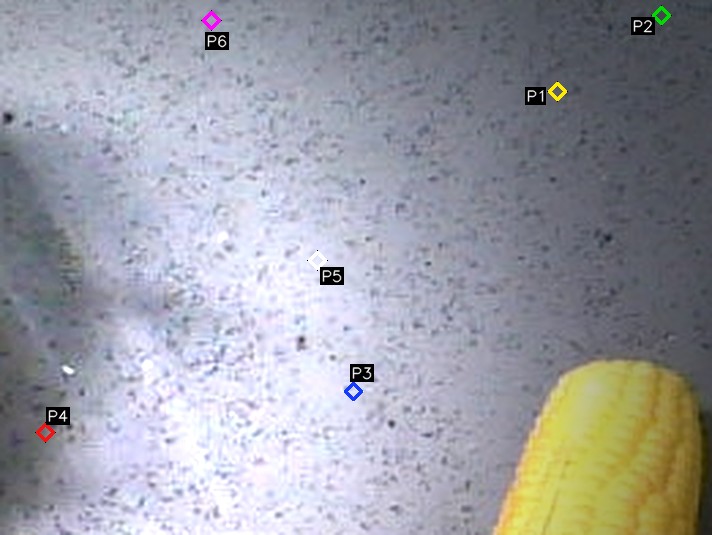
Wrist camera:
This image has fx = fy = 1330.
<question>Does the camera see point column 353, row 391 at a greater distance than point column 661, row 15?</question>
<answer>No</answer>
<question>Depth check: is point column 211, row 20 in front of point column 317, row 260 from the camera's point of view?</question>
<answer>No</answer>
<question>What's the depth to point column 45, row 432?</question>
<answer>15.6 inches</answer>
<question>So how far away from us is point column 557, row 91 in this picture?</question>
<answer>17.9 inches</answer>
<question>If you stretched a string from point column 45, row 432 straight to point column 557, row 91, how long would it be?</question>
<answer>7.9 inches</answer>
